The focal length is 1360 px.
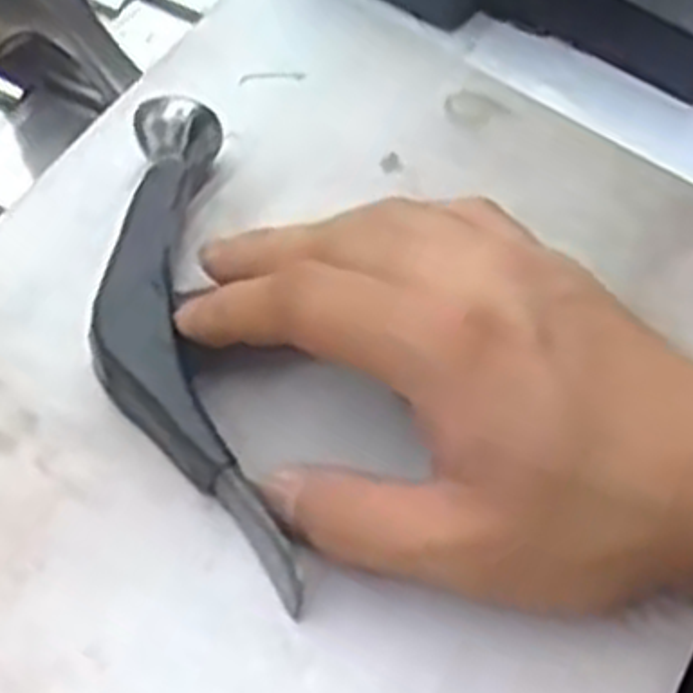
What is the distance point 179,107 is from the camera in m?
0.439

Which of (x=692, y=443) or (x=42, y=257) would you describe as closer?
(x=692, y=443)

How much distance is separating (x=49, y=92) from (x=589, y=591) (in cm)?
32.5

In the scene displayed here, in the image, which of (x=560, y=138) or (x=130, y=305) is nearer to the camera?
(x=130, y=305)

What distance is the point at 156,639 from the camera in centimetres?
37.0

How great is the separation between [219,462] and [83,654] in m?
0.058

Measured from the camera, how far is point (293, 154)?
1.510 ft

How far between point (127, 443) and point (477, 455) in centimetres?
11.2

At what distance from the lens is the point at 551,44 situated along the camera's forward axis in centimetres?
49.1

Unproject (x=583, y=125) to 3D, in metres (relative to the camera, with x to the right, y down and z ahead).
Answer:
(0.086, -0.080, 0.484)

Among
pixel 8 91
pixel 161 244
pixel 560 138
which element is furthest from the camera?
pixel 8 91

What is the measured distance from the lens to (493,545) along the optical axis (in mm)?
343

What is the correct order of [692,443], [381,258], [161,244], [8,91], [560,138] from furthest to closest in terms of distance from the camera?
[8,91] > [560,138] > [161,244] > [381,258] > [692,443]

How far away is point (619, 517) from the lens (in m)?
0.335

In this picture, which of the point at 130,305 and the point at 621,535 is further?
the point at 130,305

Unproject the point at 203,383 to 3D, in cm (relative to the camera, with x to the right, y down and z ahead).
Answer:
(-4.2, 1.1, 41.1)

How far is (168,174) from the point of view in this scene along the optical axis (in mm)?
431

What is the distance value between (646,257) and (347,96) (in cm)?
12.2

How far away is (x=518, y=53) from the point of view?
491 millimetres

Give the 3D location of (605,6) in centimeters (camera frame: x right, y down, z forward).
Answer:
(9.1, -12.0, 46.8)

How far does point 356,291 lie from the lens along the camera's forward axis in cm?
35.5

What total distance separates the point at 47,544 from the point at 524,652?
131mm
